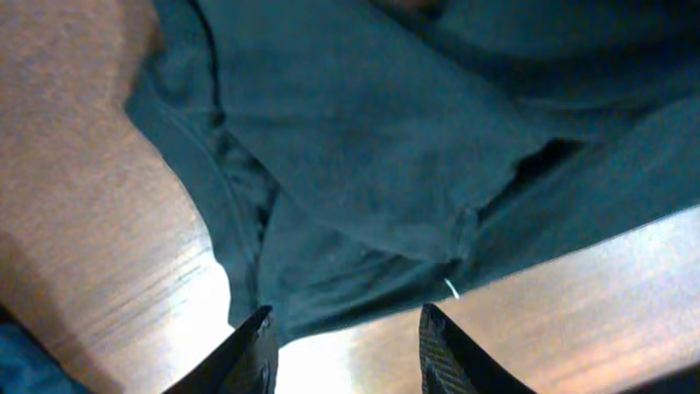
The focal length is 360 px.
Query: Which has the lower depth value, pixel [499, 55] or pixel [482, 367]?
Result: pixel [482, 367]
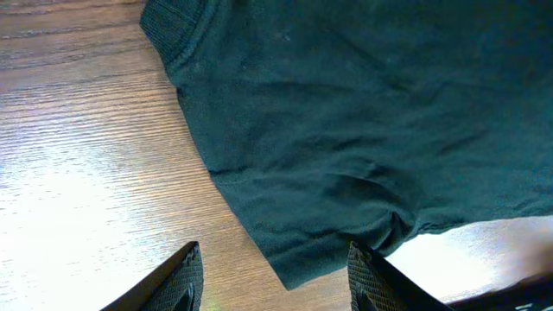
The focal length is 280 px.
Query: Which has the lower depth value, pixel [212, 218] or pixel [232, 102]?
Result: pixel [232, 102]
